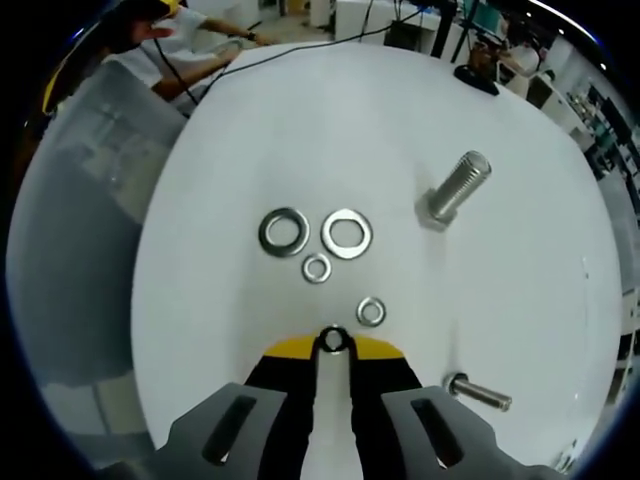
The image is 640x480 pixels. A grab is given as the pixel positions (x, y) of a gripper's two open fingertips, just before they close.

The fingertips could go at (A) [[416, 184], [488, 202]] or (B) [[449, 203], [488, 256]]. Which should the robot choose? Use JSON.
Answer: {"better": "A", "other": "finger_hits_object"}

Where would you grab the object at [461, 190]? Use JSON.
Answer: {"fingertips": [[431, 168], [475, 215]]}

